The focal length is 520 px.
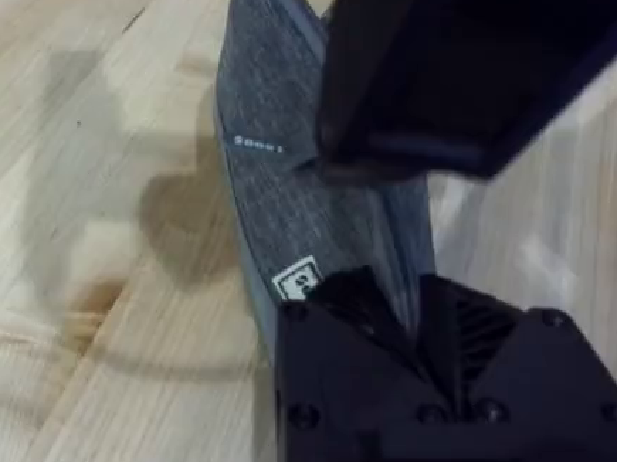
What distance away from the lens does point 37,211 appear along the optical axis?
0.261m

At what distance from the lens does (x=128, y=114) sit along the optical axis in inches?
11.87

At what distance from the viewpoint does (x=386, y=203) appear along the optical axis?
0.608 feet

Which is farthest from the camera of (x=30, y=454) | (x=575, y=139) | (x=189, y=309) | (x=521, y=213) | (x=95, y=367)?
(x=575, y=139)

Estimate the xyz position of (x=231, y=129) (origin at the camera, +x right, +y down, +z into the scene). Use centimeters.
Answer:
(-3.3, -4.4, 22.1)

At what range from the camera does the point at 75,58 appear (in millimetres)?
318

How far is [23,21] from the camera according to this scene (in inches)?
12.88

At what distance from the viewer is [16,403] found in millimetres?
214

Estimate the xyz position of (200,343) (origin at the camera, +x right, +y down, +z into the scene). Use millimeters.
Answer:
(-51, 53, 239)

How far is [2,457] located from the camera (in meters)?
0.203

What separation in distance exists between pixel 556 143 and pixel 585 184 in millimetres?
32

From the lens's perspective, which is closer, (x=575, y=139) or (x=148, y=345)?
(x=148, y=345)

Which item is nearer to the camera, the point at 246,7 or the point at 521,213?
the point at 246,7

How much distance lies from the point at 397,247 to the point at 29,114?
0.235 m

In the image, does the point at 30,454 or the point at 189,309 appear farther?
the point at 189,309

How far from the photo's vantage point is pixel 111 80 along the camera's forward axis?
31.3cm

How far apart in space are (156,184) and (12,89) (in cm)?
11.3

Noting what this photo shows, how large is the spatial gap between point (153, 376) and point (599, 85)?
343 millimetres

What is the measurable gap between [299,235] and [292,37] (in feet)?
0.265

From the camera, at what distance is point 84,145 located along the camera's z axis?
28.6 cm

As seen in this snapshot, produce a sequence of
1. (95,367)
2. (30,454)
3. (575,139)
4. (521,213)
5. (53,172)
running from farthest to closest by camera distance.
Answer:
(575,139)
(521,213)
(53,172)
(95,367)
(30,454)

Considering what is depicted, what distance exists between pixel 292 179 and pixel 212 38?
0.180m

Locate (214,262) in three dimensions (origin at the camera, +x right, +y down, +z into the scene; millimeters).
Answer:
(-48, 16, 261)
